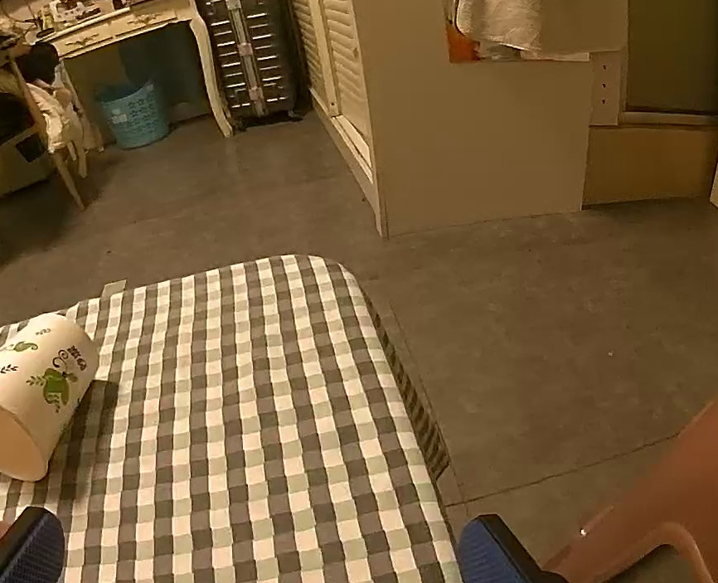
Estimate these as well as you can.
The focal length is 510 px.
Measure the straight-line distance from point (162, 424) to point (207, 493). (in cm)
5.7 centimetres
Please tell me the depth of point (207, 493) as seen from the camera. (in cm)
22.2 centimetres
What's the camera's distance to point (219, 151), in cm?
206.5 centimetres
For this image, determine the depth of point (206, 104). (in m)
2.416 metres
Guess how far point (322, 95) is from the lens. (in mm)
1999 millimetres
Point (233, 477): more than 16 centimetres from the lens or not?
Yes
